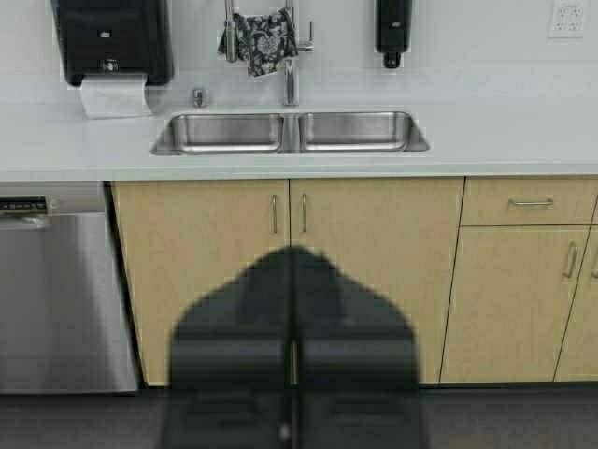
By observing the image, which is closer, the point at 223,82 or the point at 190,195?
the point at 190,195

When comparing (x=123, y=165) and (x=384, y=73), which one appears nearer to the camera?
(x=123, y=165)

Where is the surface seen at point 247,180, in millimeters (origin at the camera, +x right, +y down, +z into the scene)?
(-126, -152, 1470)

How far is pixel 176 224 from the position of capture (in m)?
1.53

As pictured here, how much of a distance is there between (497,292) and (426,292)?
185 mm

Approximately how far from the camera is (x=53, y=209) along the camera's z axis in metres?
1.50

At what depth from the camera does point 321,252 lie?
1560 mm

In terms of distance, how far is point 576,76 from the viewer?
187.8 centimetres

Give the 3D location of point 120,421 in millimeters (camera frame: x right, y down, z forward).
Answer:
(-512, 504, 1764)

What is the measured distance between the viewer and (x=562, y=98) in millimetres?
1897

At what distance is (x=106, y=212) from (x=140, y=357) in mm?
465

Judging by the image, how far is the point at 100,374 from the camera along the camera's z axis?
68.87 inches

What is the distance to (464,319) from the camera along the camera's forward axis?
165.9cm

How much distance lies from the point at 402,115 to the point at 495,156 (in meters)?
0.41

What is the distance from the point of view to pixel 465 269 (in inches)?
62.34

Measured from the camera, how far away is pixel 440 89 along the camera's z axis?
189.2 cm

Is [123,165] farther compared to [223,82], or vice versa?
[223,82]

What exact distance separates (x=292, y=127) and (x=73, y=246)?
26.10 inches

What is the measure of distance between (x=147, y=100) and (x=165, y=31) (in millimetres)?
252

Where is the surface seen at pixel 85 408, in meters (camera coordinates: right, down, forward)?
(-0.626, 0.479, 1.810)

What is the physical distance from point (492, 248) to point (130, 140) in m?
0.96
